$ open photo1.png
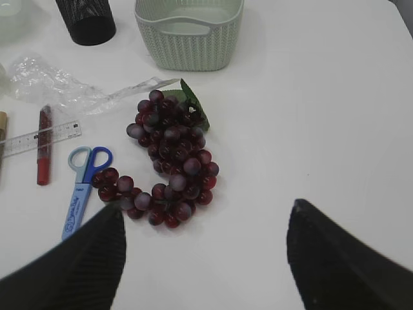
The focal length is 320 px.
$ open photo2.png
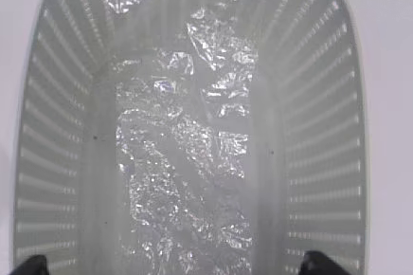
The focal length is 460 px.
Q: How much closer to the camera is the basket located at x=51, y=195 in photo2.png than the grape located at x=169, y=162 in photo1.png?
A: 9.9 cm
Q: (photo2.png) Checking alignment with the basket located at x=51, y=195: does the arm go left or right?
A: Left
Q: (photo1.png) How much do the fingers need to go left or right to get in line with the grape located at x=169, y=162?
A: 3.6 cm to the left
